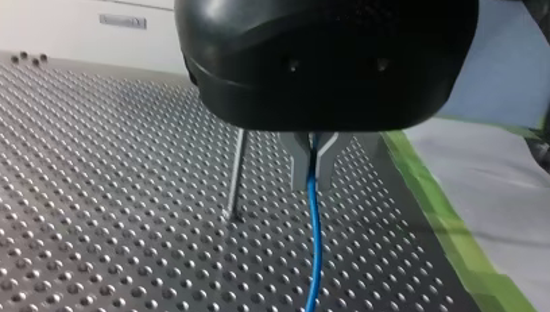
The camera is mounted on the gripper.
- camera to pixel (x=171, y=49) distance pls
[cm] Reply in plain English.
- The range from the camera to pixel (x=171, y=49) is 112.7 centimeters.
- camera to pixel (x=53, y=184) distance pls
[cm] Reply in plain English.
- The range from the camera to pixel (x=53, y=184) is 36.8 centimeters.
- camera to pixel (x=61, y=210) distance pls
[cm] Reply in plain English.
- The range from the camera to pixel (x=61, y=210) is 33.6 centimeters.
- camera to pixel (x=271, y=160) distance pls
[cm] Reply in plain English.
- The range from the camera to pixel (x=271, y=160) is 47.7 centimeters.
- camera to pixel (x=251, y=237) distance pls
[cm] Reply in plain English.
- The range from the camera to pixel (x=251, y=237) is 34.4 centimeters.
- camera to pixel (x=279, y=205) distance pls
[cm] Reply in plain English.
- The range from the camera to pixel (x=279, y=205) is 39.3 centimeters.
